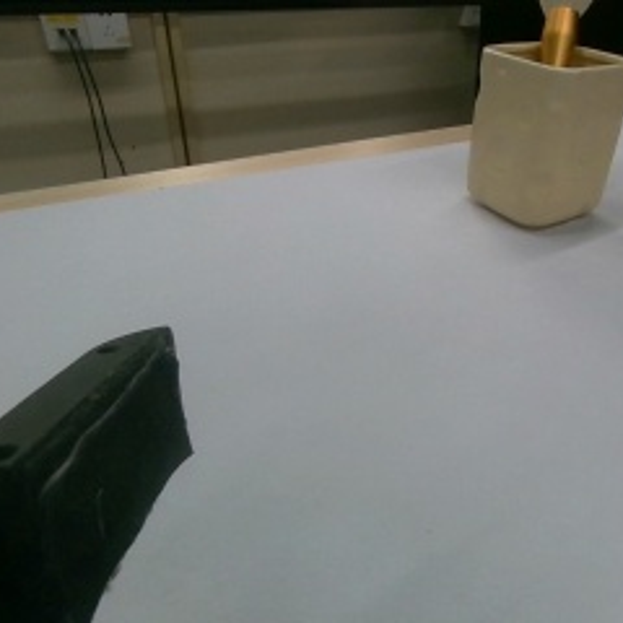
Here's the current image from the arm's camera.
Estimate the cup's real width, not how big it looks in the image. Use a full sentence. Edge to edge, the cup spans 96 millimetres.
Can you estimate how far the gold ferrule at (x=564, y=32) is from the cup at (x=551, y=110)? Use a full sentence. Between the cup at (x=551, y=110) and the gold ferrule at (x=564, y=32), the distance is 79 millimetres.
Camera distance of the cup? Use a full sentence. The cup has a depth from the camera of 343 millimetres.
